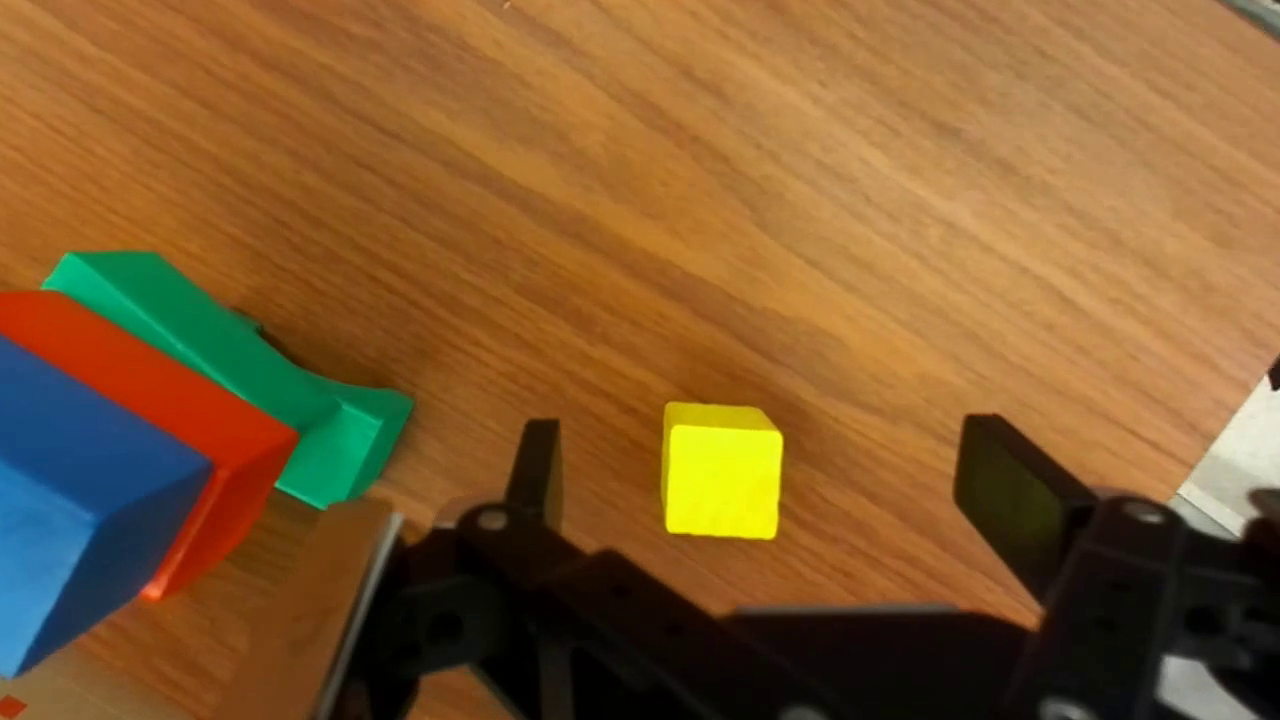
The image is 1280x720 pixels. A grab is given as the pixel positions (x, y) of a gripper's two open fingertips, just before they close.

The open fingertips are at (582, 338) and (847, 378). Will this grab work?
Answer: No

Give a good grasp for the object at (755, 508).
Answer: [[629, 456], [802, 460]]

